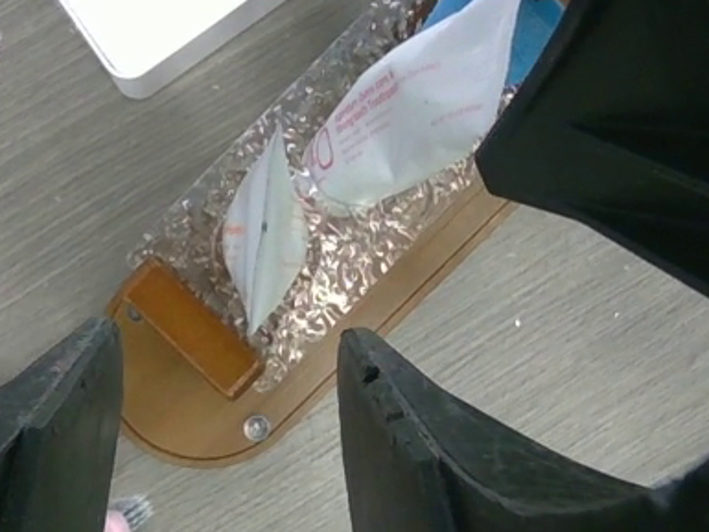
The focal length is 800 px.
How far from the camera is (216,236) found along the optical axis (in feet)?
0.967

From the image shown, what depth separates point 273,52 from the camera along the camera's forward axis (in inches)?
15.61

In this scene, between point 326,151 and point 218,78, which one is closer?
point 326,151

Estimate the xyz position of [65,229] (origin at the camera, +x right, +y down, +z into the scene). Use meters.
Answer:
(-0.142, -0.018, 0.376)

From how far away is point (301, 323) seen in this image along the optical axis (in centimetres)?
29.6

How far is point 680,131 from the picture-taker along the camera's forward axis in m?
0.143

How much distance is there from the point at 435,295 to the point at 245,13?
0.165m

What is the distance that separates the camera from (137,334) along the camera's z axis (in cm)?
35.2

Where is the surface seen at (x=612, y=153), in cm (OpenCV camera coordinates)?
(4.7, -2.1, 15.4)

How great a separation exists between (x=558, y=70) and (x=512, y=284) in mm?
267

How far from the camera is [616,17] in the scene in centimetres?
13.4

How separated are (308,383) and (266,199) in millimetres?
152

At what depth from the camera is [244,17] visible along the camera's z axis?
37.1 cm

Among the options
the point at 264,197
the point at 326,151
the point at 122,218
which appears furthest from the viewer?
the point at 122,218

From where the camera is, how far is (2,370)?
14.49 inches

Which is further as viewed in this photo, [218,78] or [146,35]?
[218,78]

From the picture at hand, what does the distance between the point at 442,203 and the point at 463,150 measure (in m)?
0.084

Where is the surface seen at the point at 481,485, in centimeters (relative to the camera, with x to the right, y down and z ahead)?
(1.1, 2.0, 7.6)

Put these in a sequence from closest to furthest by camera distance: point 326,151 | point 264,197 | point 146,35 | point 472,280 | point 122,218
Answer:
1. point 264,197
2. point 326,151
3. point 146,35
4. point 122,218
5. point 472,280

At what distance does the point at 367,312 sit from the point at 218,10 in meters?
0.156

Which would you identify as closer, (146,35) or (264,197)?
(264,197)

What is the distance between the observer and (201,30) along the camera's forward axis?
13.87 inches

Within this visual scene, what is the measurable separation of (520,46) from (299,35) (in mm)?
185
